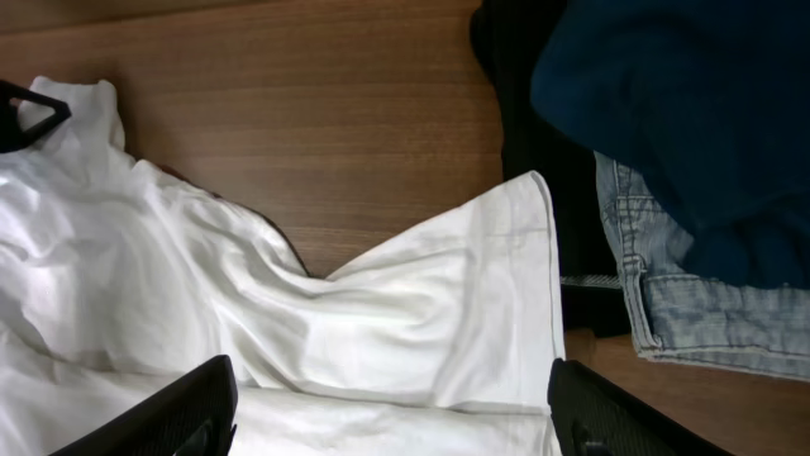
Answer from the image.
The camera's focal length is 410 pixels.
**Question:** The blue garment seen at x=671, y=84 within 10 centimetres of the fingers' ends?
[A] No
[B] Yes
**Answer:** A

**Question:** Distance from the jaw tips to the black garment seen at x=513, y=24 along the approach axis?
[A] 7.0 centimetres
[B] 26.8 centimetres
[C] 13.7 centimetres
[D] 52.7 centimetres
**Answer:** B

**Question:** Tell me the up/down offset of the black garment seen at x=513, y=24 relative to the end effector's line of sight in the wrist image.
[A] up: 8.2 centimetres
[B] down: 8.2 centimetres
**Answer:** A

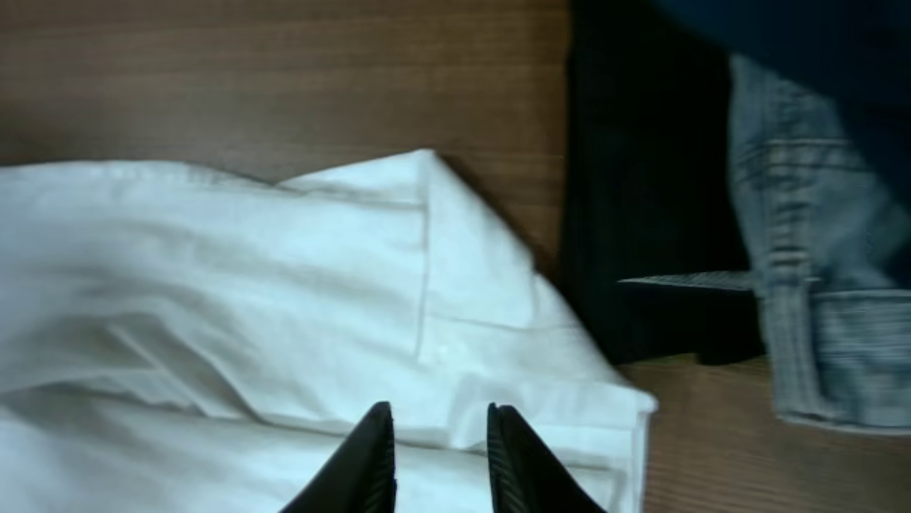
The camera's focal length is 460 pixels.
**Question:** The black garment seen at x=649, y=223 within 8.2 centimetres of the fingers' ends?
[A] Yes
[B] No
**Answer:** B

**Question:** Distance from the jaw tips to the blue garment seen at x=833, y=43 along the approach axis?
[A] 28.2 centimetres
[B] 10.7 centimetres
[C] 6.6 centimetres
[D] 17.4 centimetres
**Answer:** C

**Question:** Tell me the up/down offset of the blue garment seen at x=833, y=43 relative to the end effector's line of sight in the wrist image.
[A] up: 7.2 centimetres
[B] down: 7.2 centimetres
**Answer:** A

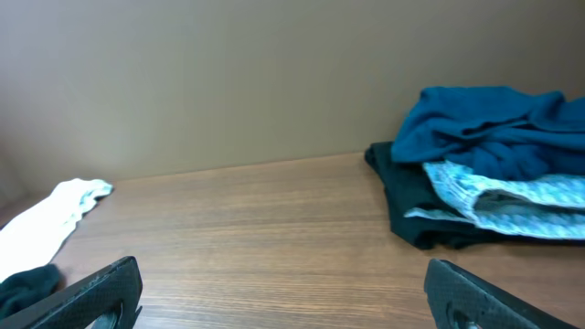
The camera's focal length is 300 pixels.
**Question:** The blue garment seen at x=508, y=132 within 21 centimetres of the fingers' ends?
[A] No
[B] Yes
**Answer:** A

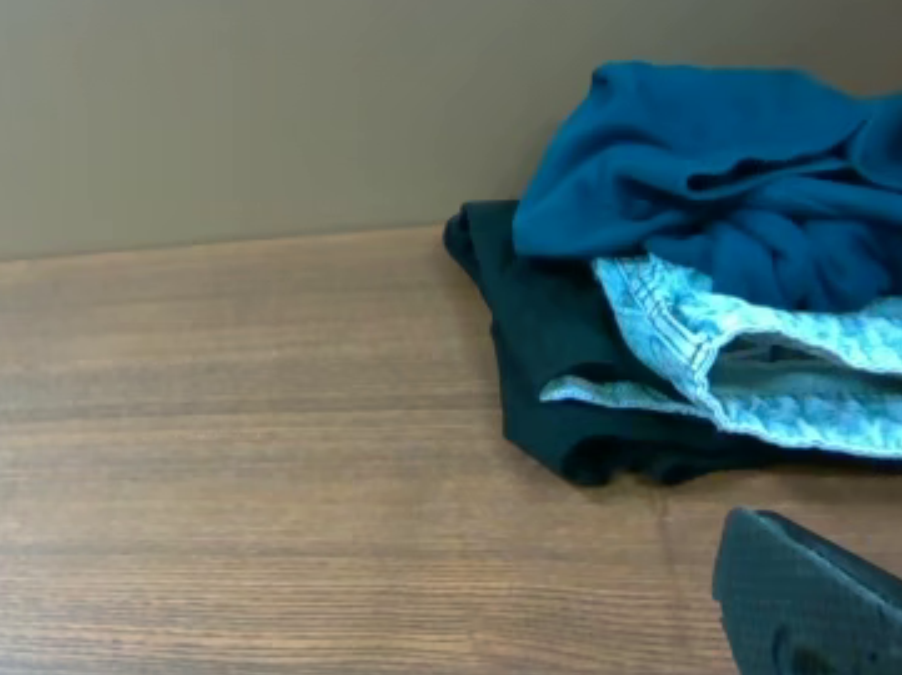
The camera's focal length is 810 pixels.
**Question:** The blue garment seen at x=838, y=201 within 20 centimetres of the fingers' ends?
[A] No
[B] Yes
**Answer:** A

